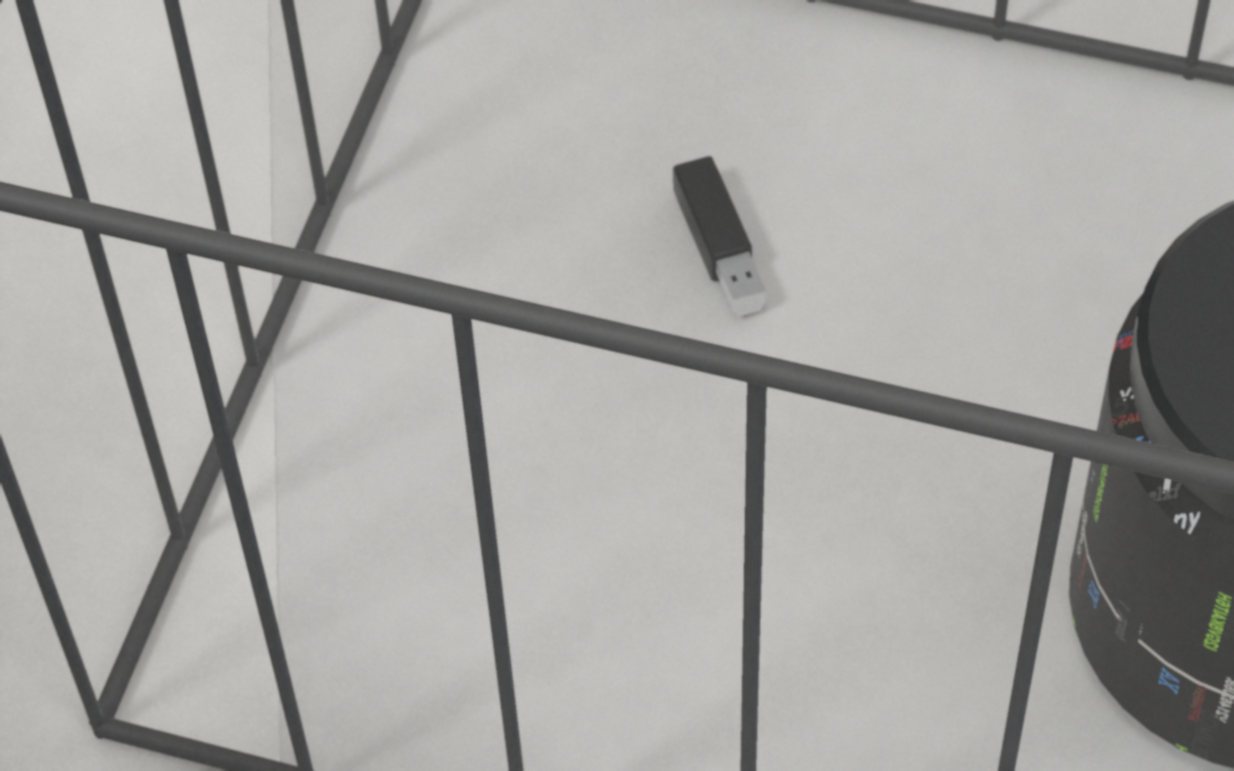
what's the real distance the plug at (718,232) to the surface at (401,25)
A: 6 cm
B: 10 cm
B

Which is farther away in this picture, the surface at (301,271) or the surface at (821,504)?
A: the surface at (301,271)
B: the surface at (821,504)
B

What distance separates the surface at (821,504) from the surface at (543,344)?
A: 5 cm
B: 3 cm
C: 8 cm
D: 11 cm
C

